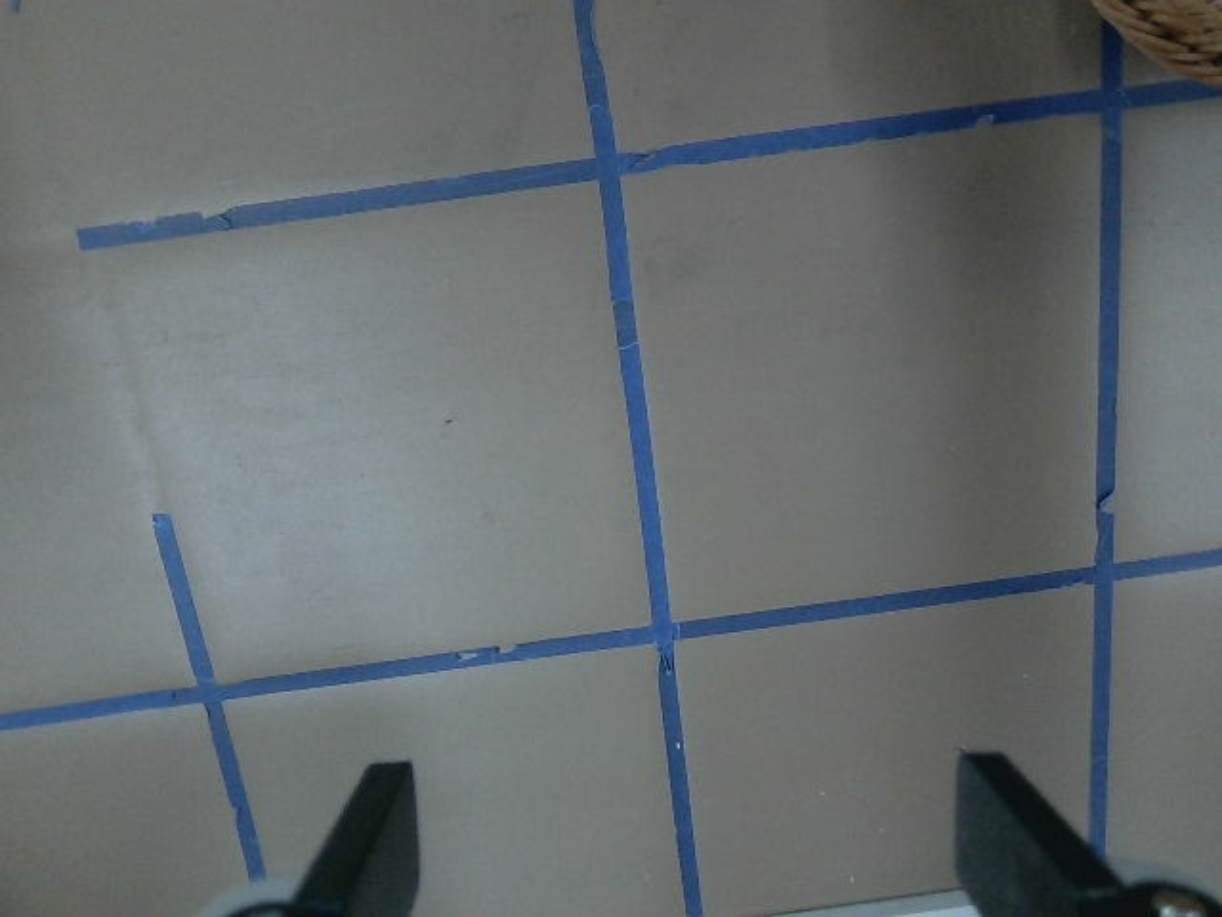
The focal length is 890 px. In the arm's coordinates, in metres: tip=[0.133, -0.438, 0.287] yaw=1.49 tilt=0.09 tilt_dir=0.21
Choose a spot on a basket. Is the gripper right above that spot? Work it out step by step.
Basket: at (1177, 33)
Spot straight below the gripper: (624, 461)
Gap right in the picture ≈ 0.212 m
Gap up in the picture ≈ 0.179 m
Picture right, in the arm's axes = (cos(yaw), sin(yaw)) = (cos(1.49), sin(1.49)) = (0.081, 0.997)
Picture up, in the arm's axes = (-sin(yaw), cos(yaw)) = (-0.997, 0.081)
Move = gap right × picture right + gap up × picture up = 0.212 × (0.081, 0.997) + 0.179 × (-0.997, 0.081) = (-0.161, 0.226) m
New position = tip + move = (0.133, -0.438) + (-0.161, 0.226) = (-0.028, -0.212) m
Length of the move = √((-0.161)² + 0.226²) = 0.277 m
Lined up (within 0.02 m)? 0.277 ≥ 0.02, so no
